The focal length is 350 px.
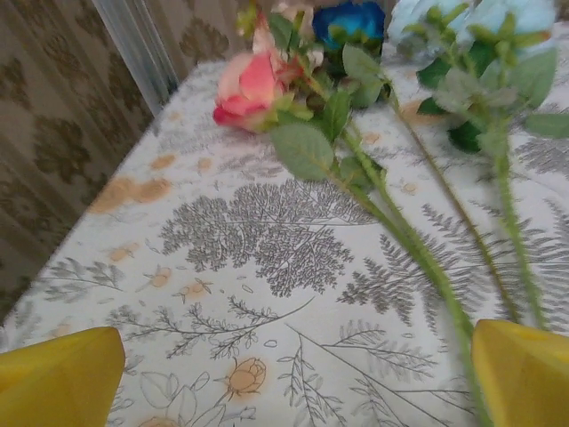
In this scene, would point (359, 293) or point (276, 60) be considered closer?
point (359, 293)

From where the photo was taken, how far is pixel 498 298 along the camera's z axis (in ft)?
0.59

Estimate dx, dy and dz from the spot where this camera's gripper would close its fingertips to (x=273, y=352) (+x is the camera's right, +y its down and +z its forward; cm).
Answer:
(-0.9, 3.9, 9.0)

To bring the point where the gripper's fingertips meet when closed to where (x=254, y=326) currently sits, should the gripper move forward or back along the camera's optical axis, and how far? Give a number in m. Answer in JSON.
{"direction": "forward", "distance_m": 0.102}

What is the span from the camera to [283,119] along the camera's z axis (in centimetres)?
29.4

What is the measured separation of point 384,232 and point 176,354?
14.4 cm

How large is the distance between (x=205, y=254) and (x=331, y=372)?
4.52 inches

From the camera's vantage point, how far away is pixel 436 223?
21.8 centimetres

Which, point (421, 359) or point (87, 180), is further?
point (87, 180)

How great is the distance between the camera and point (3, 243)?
0.29 metres

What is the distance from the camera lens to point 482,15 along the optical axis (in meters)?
0.29

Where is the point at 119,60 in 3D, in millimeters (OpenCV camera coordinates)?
(-212, -193, 433)

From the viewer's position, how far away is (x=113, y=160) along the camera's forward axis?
0.41 m

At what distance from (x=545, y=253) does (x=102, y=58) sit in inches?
18.45

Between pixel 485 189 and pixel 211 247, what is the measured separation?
0.625 feet

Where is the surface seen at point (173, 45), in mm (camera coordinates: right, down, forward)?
(-152, -224, 458)

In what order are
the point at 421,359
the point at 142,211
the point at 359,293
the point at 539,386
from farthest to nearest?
the point at 142,211 > the point at 359,293 > the point at 421,359 > the point at 539,386

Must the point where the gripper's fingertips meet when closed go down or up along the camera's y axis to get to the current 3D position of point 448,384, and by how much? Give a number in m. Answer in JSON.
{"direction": "down", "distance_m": 0.044}

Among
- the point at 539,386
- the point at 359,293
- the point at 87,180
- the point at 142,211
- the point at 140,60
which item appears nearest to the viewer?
the point at 539,386

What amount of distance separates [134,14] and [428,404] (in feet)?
1.61

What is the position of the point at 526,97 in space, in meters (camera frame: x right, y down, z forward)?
(0.186, -0.091, 0.266)

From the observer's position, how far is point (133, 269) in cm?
24.3

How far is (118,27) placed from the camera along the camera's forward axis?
0.41 metres

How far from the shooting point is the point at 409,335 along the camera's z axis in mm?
175

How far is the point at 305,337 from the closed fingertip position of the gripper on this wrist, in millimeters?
97

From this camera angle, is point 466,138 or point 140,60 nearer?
point 466,138

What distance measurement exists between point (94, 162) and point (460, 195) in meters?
0.37
